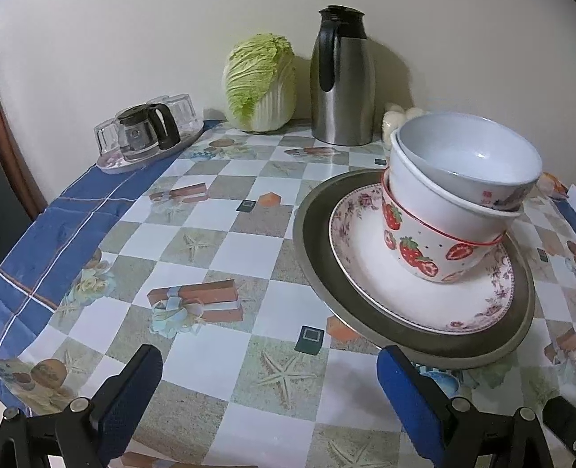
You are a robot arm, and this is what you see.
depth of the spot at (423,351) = 14.1 centimetres
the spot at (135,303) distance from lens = 24.3 centimetres
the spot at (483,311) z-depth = 17.7 centimetres
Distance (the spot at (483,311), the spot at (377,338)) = 11.3 centimetres
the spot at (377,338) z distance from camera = 14.7 centimetres
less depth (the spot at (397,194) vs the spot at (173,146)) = the spot at (397,194)
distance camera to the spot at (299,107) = 60.7 centimetres
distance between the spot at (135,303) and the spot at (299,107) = 55.5 centimetres
